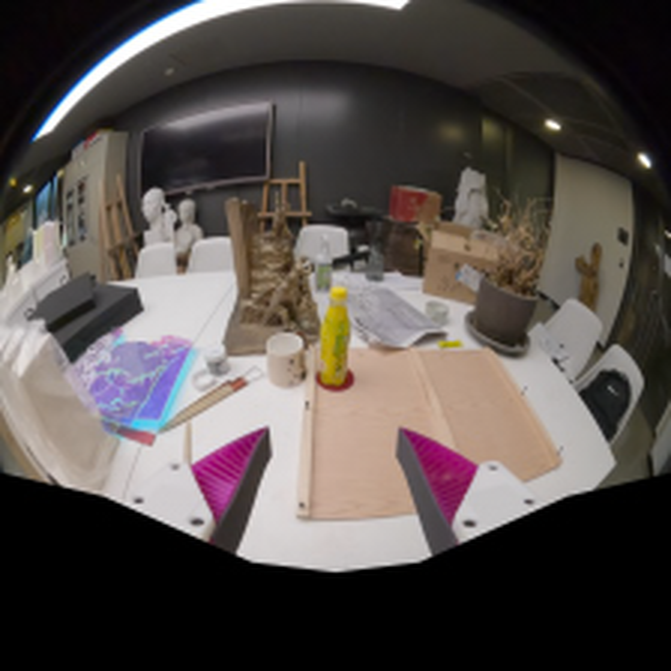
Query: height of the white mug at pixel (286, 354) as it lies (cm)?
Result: ~9.2cm
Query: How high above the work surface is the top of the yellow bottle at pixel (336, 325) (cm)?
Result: ~22.2cm
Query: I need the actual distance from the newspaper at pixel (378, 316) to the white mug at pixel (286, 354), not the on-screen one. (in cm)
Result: ~43.3cm
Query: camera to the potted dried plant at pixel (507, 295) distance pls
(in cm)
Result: ~66.0cm
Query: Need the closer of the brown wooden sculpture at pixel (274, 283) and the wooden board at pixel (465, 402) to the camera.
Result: the wooden board
